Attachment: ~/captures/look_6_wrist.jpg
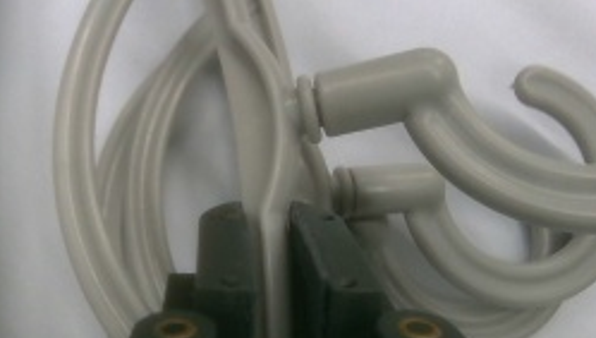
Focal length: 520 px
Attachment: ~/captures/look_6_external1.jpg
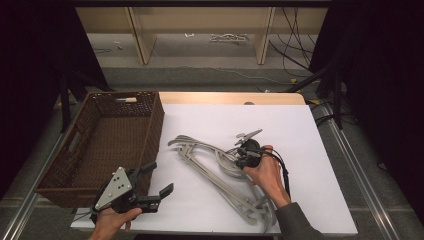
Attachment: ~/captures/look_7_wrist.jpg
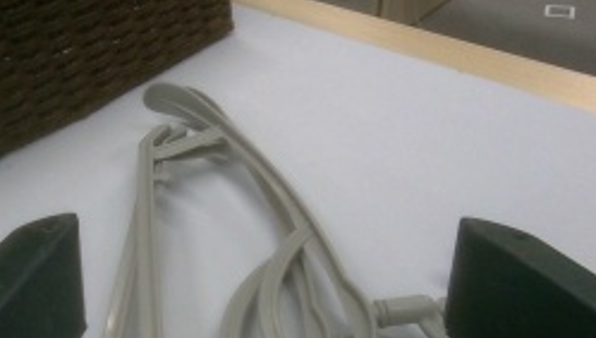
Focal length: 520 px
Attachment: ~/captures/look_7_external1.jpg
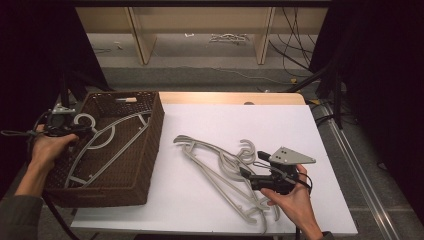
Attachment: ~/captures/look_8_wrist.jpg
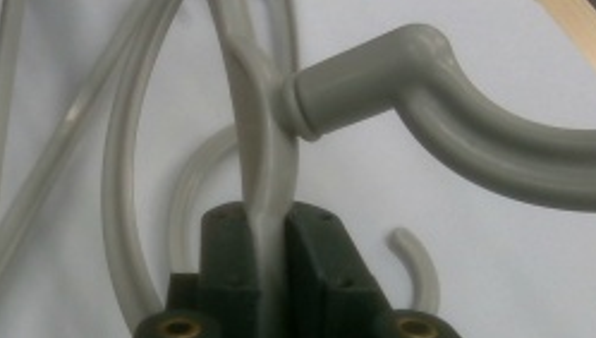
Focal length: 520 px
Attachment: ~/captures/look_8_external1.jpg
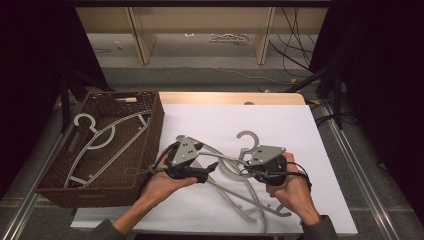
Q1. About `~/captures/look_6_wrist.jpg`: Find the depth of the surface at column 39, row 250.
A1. Seen from the camera, the surface at column 39, row 250 lies at a depth of 140 mm.

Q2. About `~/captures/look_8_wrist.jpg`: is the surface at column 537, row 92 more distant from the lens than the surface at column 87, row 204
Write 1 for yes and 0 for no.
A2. 1

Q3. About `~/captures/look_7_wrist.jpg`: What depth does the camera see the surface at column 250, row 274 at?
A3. The camera is separated from the surface at column 250, row 274 by 268 mm.

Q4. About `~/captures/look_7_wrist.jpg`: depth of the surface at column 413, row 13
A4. The surface at column 413, row 13 sits 1954 mm from the camera.

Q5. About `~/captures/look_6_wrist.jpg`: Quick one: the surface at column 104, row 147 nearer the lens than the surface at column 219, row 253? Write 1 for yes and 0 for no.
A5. 0

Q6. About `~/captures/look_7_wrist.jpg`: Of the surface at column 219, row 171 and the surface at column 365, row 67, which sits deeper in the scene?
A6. Comparing how far the surface at column 219, row 171 and the surface at column 365, row 67 are from the camera, the farther is the surface at column 365, row 67.

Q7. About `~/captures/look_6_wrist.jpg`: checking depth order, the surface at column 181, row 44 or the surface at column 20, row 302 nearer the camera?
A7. Between the surface at column 20, row 302 and the surface at column 181, row 44, the nearer to the camera turns out to be the surface at column 20, row 302.

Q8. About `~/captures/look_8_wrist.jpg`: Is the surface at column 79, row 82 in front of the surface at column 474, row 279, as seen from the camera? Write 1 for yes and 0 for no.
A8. 1

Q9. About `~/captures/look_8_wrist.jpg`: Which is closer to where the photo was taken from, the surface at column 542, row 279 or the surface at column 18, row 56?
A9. Of the surface at column 542, row 279 and the surface at column 18, row 56, the camera is closer to the surface at column 18, row 56.

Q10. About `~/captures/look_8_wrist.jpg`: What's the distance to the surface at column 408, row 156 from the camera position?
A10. By my estimate, the surface at column 408, row 156 is 296 mm from the camera.

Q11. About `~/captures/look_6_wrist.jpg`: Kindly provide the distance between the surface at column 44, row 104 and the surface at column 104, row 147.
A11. The estimated distance from the surface at column 104, row 147 to the surface at column 44, row 104 is 29 mm.

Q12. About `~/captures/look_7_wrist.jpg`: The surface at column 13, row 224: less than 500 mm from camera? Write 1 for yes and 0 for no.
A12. 1

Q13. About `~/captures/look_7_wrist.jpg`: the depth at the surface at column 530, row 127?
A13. From the lens, the surface at column 530, row 127 is about 395 mm away.

